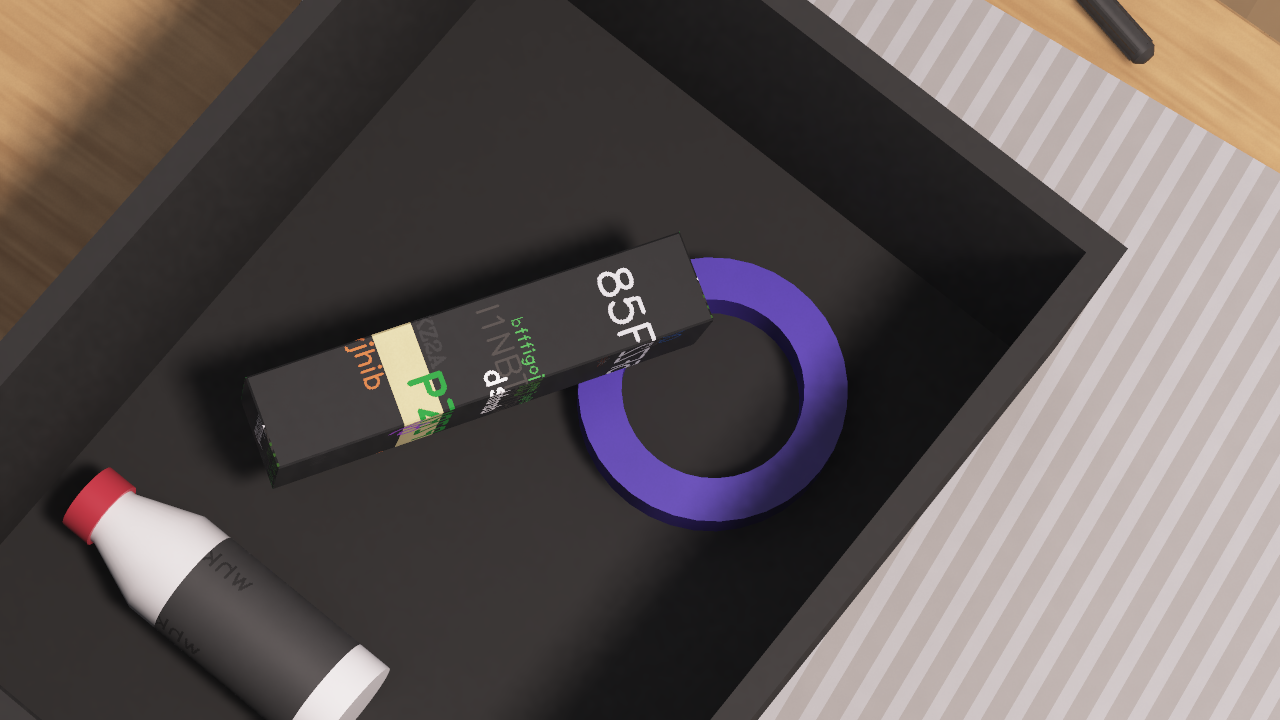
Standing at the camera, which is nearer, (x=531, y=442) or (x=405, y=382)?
(x=405, y=382)

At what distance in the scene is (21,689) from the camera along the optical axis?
1.302 m

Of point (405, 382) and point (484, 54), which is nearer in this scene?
point (405, 382)

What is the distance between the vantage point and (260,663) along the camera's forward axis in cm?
126.2

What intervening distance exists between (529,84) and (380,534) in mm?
206

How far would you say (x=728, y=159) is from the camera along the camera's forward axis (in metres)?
1.364

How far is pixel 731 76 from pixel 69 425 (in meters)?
0.305

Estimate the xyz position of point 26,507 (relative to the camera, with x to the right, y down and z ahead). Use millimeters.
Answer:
(-253, 61, 1310)

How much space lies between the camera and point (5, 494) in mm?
1268

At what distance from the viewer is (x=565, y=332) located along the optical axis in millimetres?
1266

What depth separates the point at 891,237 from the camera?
133.8cm

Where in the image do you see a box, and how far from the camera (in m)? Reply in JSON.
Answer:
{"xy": [474, 359], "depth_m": 1.257}

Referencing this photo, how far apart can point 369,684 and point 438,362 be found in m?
0.132

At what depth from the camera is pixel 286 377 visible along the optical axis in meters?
1.243

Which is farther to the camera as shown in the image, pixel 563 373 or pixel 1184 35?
pixel 1184 35

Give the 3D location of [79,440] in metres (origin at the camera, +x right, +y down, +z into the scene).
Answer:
(-0.231, 0.033, 1.310)

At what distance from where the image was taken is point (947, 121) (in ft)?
3.925
